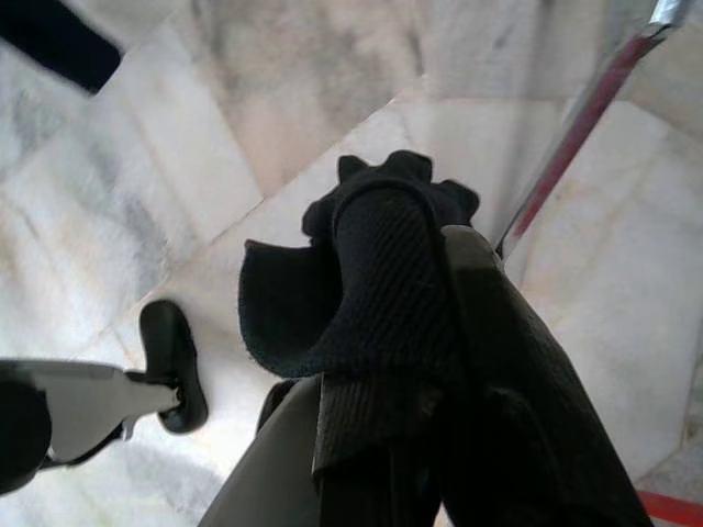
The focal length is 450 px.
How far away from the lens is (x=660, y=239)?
0.608 meters

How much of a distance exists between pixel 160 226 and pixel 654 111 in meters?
0.714

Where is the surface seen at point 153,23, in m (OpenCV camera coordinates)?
(-0.293, -0.344, 0.647)

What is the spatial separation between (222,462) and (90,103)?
1.845 ft

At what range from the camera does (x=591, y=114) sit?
378mm

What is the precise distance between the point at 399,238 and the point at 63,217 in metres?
0.732

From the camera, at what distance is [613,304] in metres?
0.611

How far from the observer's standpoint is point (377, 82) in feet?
2.076

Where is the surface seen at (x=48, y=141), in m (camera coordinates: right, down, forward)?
(-0.453, -0.174, 0.656)

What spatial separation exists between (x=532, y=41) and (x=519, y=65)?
0.125ft

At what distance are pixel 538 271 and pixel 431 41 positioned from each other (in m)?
0.359

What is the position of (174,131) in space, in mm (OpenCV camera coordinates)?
(-261, -186, 646)

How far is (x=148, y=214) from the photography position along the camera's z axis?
649 mm

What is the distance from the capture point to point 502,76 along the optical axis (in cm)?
62.2

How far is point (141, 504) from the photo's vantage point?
0.653 metres

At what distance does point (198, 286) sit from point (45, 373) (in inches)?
10.70

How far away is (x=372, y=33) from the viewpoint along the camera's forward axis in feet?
2.077

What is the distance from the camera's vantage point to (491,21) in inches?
24.53
